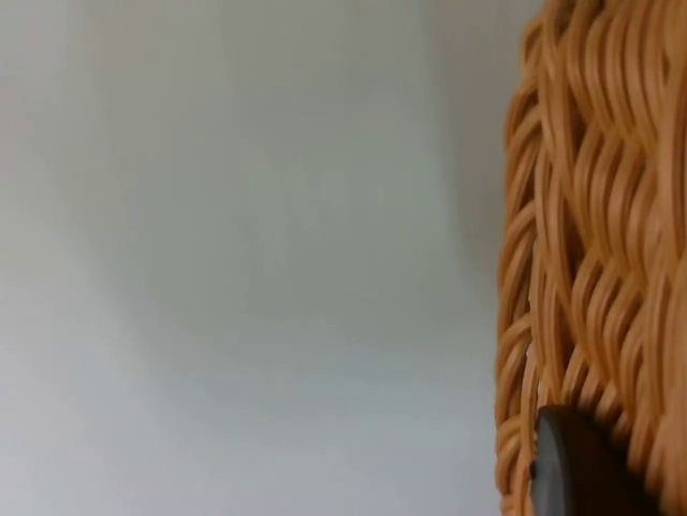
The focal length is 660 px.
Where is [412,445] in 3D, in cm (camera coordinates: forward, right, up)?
(27.5, 2.7, -7.3)

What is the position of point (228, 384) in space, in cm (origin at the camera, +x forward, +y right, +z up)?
(24.0, -4.3, -4.2)

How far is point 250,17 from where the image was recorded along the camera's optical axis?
0.699 feet

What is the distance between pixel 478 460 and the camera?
289 mm

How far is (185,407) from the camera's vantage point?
237 mm

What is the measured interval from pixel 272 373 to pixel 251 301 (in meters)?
0.029

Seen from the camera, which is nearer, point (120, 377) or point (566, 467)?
point (566, 467)

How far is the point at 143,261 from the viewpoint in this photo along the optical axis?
22.0 centimetres

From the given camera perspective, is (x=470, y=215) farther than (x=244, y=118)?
Yes

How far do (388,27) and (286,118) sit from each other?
0.157 feet

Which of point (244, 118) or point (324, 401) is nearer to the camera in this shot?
point (244, 118)

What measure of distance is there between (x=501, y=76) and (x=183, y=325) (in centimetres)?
14.7

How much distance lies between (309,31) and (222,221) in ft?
0.229

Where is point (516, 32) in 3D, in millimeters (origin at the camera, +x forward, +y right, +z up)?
(241, 62, 86)

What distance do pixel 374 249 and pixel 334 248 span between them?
0.016 meters

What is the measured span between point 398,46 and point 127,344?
139mm

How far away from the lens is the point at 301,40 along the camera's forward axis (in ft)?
0.722

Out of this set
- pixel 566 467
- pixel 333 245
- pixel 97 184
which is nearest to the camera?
pixel 566 467

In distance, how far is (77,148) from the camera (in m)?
0.205

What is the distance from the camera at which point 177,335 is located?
229 mm

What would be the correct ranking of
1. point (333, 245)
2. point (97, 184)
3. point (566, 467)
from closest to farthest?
point (566, 467) < point (97, 184) < point (333, 245)

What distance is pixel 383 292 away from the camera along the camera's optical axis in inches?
9.97

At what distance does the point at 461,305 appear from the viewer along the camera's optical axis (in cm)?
26.7
